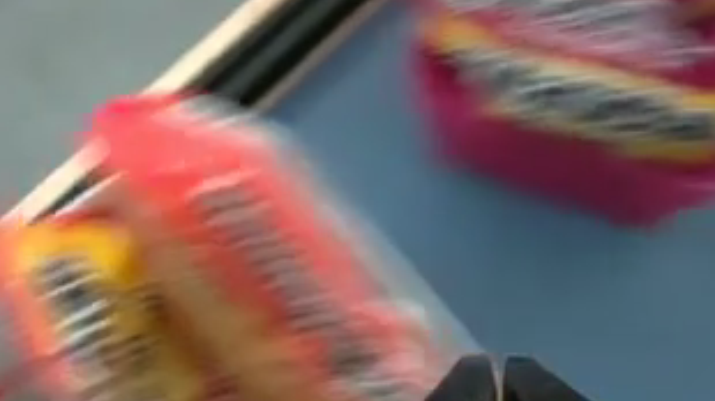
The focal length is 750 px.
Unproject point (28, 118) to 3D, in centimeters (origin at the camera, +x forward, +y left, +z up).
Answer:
(130.0, 53.8, 13.2)

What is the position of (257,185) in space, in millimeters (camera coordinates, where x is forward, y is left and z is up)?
(175, 22, 3)

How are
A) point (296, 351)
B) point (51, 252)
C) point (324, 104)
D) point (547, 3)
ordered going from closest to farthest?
1. point (296, 351)
2. point (51, 252)
3. point (547, 3)
4. point (324, 104)

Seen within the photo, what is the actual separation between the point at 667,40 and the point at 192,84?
0.630 feet

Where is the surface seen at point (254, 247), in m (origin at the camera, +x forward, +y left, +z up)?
(0.170, 0.023, -0.011)

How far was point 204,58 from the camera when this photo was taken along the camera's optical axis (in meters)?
0.327

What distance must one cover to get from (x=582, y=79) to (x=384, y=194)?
11.3cm

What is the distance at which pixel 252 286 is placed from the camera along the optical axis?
0.169 meters

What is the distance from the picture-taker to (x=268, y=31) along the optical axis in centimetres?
33.1

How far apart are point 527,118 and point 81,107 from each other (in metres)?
1.178

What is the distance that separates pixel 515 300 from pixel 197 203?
0.530 ft

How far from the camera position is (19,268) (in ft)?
0.658

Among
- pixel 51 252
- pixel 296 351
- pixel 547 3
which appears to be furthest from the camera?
pixel 547 3

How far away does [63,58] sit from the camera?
1337 mm

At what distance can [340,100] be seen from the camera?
13.12 inches

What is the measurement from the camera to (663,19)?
0.224 meters

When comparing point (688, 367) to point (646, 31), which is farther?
point (688, 367)

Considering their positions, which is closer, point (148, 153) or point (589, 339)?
point (148, 153)

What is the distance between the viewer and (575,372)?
0.283m

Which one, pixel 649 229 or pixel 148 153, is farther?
pixel 649 229

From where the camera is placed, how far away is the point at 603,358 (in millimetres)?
284

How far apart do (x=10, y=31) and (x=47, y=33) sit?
6.4 cm
